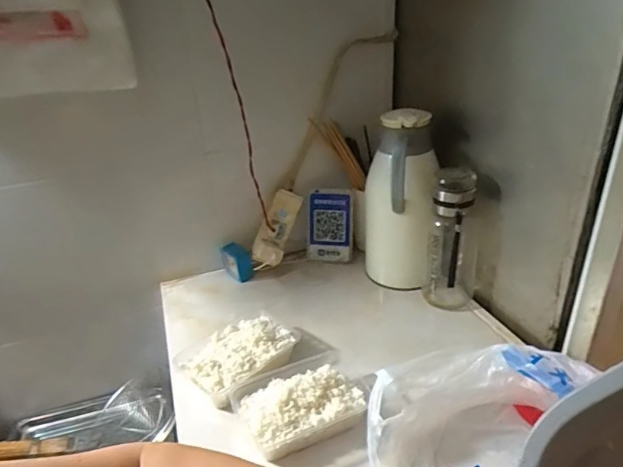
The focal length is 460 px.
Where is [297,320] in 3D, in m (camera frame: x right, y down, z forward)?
(-0.024, 0.149, 0.790)

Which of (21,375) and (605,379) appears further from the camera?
(21,375)

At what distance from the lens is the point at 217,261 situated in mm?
943

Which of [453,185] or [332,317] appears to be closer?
[453,185]

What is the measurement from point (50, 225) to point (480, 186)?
2.325 feet

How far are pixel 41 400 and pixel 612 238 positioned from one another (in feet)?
3.227

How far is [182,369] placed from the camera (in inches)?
25.48

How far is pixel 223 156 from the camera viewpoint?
2.816ft

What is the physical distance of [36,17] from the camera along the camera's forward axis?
59.8 centimetres

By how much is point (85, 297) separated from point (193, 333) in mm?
229

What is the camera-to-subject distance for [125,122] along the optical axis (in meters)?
0.752

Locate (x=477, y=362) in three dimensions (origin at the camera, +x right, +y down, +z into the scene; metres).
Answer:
(0.197, 0.153, 0.549)

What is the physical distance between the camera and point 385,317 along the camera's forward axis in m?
0.777

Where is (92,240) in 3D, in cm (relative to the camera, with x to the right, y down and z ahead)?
(-39.1, 1.3, 82.6)

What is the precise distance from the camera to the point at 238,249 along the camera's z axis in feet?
3.006

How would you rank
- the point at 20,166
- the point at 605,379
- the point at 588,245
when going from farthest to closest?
the point at 20,166 → the point at 588,245 → the point at 605,379

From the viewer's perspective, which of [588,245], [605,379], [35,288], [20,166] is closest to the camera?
[605,379]

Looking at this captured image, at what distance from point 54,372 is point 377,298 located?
627mm

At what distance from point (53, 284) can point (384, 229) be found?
59.5 cm

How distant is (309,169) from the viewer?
0.909 metres

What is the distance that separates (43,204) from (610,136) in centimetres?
81.2

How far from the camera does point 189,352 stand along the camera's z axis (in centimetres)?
66.2

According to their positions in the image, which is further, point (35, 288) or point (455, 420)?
point (35, 288)
